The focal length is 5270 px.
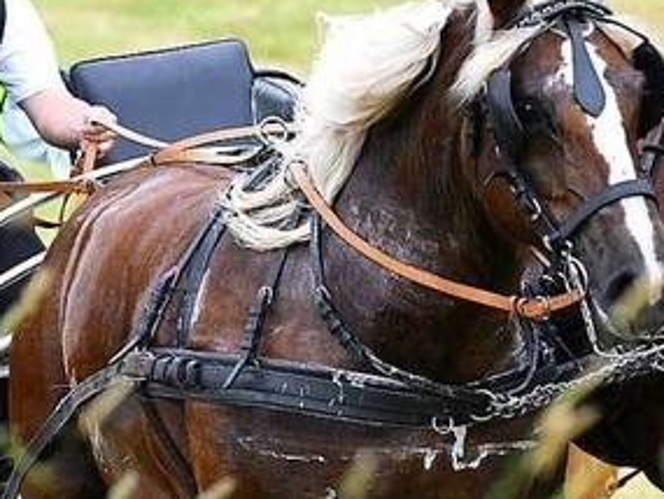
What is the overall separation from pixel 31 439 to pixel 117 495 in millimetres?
4504

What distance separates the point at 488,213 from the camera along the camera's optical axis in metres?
9.31

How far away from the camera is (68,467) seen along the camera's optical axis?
11806mm

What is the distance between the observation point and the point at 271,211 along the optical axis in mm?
10189

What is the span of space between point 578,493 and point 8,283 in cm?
155

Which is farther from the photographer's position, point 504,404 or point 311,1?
point 311,1

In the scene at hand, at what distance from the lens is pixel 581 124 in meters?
8.92

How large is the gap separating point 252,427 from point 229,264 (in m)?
0.54

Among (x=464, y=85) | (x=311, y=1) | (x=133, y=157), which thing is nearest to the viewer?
(x=464, y=85)

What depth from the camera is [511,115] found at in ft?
29.5

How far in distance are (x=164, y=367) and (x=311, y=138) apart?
0.59 metres

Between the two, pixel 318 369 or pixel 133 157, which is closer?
pixel 318 369

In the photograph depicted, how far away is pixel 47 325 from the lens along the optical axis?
38.7 feet

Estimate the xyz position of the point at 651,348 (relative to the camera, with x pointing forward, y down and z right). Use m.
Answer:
(9.71, 0.18, 0.59)

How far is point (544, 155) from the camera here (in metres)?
9.00

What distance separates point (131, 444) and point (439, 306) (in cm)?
152

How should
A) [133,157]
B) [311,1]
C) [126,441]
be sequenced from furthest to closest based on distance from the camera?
[311,1] → [133,157] → [126,441]

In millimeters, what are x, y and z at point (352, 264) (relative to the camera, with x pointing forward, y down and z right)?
(9711, 28, 39)

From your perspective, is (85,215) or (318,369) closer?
(318,369)

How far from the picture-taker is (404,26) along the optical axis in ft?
31.2

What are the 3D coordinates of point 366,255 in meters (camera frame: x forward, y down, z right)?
(9.62, 0.01, 0.06)

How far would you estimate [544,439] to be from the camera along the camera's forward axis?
31.4 feet

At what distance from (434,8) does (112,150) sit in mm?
3893
